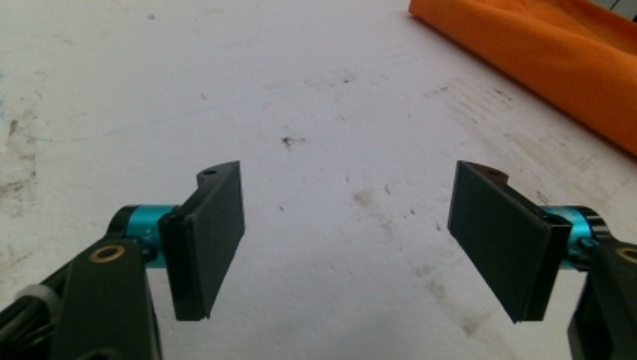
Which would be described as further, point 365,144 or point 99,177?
point 365,144

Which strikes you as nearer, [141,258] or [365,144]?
[141,258]

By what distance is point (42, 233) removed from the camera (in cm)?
12.2

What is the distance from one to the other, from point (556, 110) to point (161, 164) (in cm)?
28.0

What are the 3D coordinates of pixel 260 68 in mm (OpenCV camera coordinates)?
(-39, -75, 218)

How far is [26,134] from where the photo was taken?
15.0 cm

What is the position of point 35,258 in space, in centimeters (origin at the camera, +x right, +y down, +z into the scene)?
(-10.2, 2.8, 11.6)

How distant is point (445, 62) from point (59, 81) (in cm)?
26.8

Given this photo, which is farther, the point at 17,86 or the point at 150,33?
the point at 150,33

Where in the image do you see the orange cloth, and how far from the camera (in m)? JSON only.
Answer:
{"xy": [541, 51], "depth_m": 0.248}

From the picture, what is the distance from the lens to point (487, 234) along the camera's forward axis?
87 millimetres

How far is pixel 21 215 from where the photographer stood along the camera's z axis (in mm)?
125

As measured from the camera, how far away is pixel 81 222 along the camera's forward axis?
128mm

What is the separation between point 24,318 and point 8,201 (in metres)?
0.10

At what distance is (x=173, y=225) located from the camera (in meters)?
0.07

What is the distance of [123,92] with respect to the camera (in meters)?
0.18

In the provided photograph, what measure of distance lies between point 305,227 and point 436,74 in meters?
0.18

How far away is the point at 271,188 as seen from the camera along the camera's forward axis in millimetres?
155
